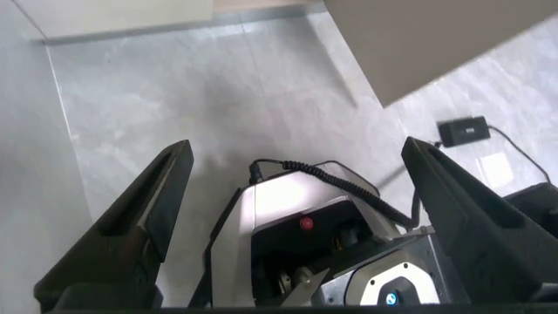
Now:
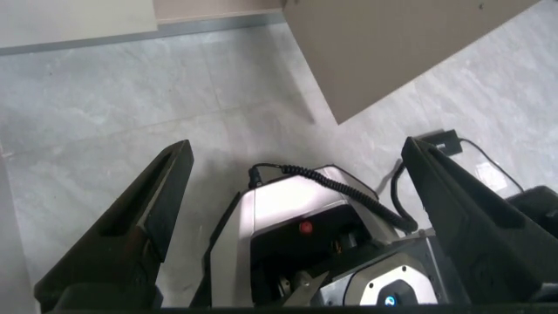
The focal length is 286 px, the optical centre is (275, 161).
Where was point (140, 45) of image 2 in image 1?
[189, 34]
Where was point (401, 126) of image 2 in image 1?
[431, 112]
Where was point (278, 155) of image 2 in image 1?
[317, 141]
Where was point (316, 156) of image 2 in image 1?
[353, 141]
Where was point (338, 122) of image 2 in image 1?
[383, 106]
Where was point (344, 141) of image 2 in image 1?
[379, 127]
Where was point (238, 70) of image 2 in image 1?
[280, 58]
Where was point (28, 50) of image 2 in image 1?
[89, 38]
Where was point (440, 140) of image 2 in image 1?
[469, 126]
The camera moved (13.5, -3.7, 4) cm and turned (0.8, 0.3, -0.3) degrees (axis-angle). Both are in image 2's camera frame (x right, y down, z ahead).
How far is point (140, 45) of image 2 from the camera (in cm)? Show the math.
Same point in image 1: (189, 34)
Lens distortion: small
Without the rotation = (189, 34) rotated by (-0.8, -0.3, 0.3) degrees = (189, 38)
Shift in x = 189 - 140 = 49 px
Pixels from centre = 189 - 275 = -86 px
Depth = (focal length * move right - pixels from centre * move ahead) / shift = (286 * 13.5 - (-86) * 4) / 49 = (3861 - (-344)) / 49 = 4205 / 49 = 85.8 cm
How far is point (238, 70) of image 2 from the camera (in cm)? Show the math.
Same point in image 1: (280, 58)
Lens distortion: small
Without the rotation = (280, 58) rotated by (-0.8, -0.3, 0.3) degrees = (279, 63)
Shift in x = 279 - 238 = 41 px
Pixels from centre = 279 - 275 = 4 px
Depth = (focal length * move right - pixels from centre * move ahead) / shift = (286 * 13.5 - 4 * 4) / 41 = (3861 - 16) / 41 = 3845 / 41 = 93.8 cm
